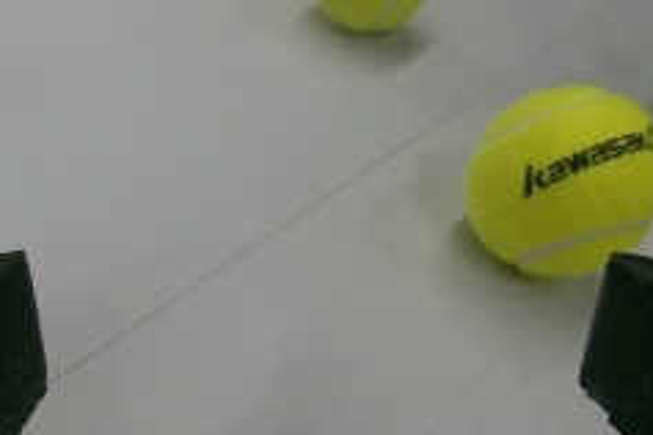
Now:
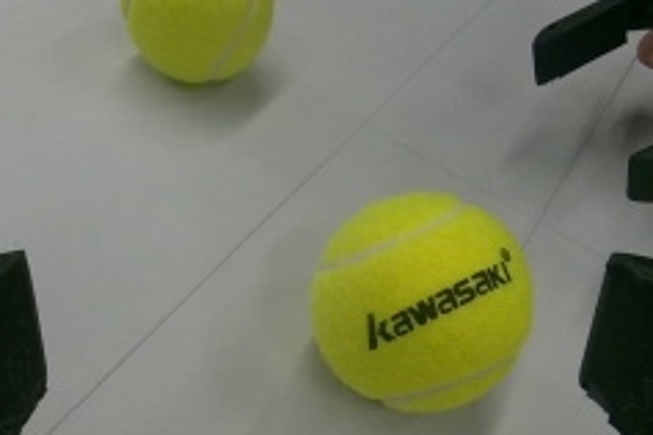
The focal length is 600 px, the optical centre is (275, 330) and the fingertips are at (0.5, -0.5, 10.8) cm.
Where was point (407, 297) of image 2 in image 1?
[564, 149]
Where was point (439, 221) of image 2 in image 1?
[595, 96]
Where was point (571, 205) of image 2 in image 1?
out of view
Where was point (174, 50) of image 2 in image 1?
[346, 1]
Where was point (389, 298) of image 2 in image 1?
[548, 151]
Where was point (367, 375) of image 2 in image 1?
[518, 224]
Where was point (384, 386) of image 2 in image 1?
[532, 235]
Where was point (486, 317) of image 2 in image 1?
[631, 172]
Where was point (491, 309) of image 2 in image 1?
[636, 167]
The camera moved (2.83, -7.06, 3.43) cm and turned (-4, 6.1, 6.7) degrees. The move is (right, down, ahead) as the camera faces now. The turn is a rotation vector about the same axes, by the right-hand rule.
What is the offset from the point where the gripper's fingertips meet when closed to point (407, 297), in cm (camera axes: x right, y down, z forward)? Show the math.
In image 1: (564, 149)
Lens distortion: small
With the camera's turn undone = (564, 149) rotated by (4, -6.1, -6.7) degrees = (470, 83)
Disparity in y = 83 - 297 = -214 px
Pixels from centre = 83 - 330 = -247 px
Depth = (focal length * move down - pixels from centre * move ahead) / disparity = (600 * (-7.06) - (-247) * 3.43) / (-214) = (-4236 - (-847.21)) / (-214) = -3388.79 / (-214) = 15.8 cm
Right of the camera = (x - centre x) * depth / focal length = (407 - 275) * 15.8 / 600 = 3.5 cm
Down from the camera = (y - centre y) * depth / focal length = (297 - 330) * 15.8 / 600 = -0.9 cm
From the fingertips = (right, down, depth) - fingertips = (3.5, -0.9, 15.8) - (0.5, -0.5, 10.8) = (3.0, -0.4, 5.0) cm
If I closed now, would that point be between the fingertips? no
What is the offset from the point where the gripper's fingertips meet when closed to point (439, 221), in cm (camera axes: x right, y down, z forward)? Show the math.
In image 1: (595, 96)
Lens distortion: small
With the camera's turn undone = (595, 96) rotated by (4, -6.1, -6.7) degrees = (495, 27)
Disparity in y = 27 - 221 = -194 px
Pixels from centre = 27 - 330 = -303 px
Depth = (focal length * move down - pixels from centre * move ahead) / disparity = (600 * (-7.06) - (-303) * 3.43) / (-194) = (-4236 - (-1039.29)) / (-194) = -3196.71 / (-194) = 16.5 cm
Right of the camera = (x - centre x) * depth / focal length = (439 - 275) * 16.5 / 600 = 4.5 cm
Down from the camera = (y - centre y) * depth / focal length = (221 - 330) * 16.5 / 600 = -3.0 cm
From the fingertips = (right, down, depth) - fingertips = (4.5, -3.0, 16.5) - (0.5, -0.5, 10.8) = (4.0, -2.5, 5.7) cm
If I closed now, would that point be between the fingertips? no
